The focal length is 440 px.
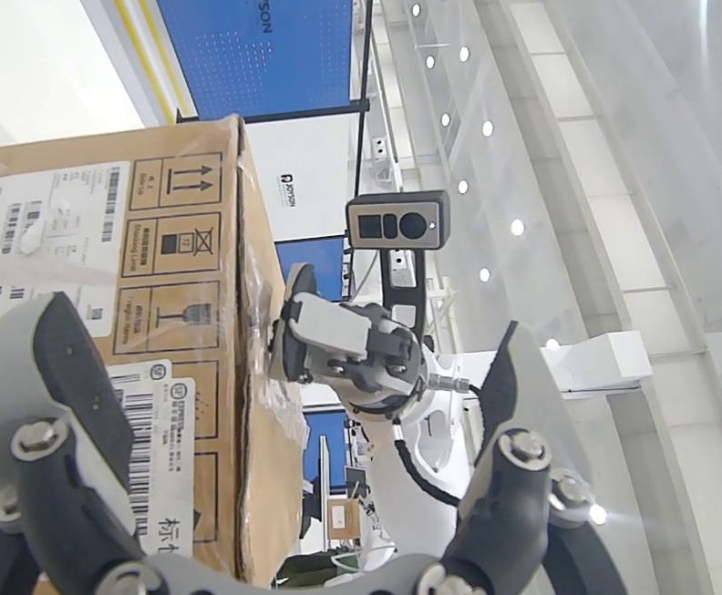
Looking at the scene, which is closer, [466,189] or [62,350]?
[62,350]

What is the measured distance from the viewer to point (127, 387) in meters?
0.16

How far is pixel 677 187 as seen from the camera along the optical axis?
498.3cm

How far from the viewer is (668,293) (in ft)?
16.47

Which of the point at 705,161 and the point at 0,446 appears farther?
the point at 705,161

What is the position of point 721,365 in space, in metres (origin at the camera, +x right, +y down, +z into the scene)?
(3.524, 0.675, 4.600)

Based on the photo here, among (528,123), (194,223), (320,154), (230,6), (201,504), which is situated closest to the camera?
(201,504)

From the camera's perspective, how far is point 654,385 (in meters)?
4.74

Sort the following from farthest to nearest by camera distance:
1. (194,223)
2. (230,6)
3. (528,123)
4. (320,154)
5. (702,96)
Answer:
(528,123)
(702,96)
(320,154)
(230,6)
(194,223)

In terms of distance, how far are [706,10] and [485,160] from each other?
3.02 meters

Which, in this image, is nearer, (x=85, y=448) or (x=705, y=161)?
(x=85, y=448)

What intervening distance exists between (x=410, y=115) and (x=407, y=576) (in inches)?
316.03

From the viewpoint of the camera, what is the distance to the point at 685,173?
488.3 centimetres

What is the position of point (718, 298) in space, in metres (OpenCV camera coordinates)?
(3.605, 0.012, 4.767)

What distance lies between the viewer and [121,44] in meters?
1.79

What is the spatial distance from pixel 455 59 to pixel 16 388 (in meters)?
8.06

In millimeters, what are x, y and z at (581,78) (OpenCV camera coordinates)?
(2695, -2705, 5731)

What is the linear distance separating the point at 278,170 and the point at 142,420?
9.975ft

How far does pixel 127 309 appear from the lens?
177 millimetres

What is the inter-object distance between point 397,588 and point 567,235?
6451 millimetres

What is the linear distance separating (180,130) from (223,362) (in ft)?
0.43

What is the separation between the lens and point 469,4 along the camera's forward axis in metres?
6.63

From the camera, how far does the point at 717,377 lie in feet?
15.41
